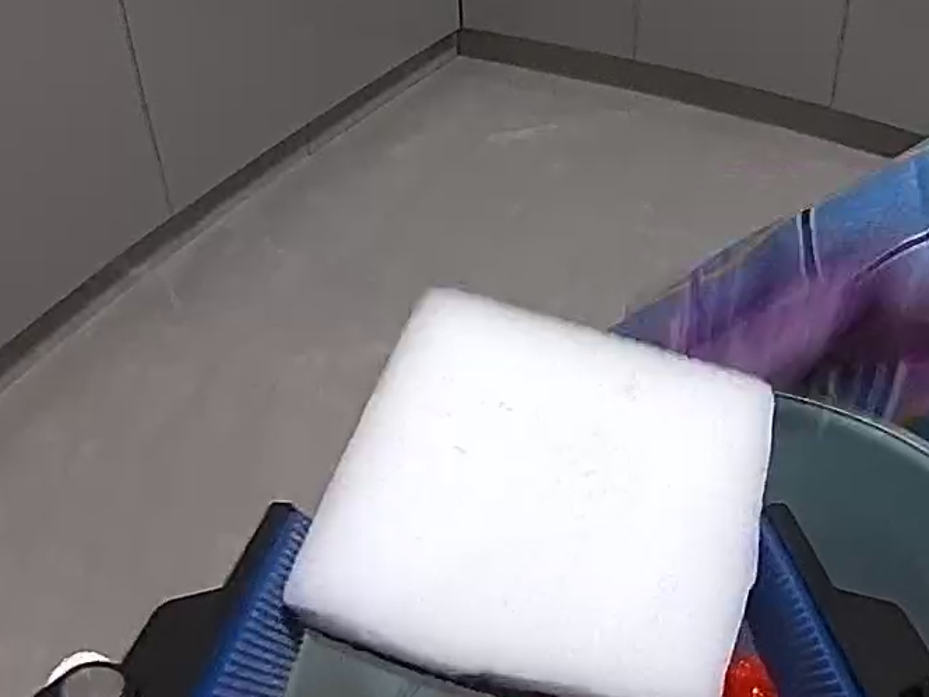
> depth from camera for the white foam block
Use metres. Answer in JSON.
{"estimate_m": 0.109}
> How wide is the white foam block, so I know how far to open the claw in metres? Answer in JSON.
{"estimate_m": 0.056}
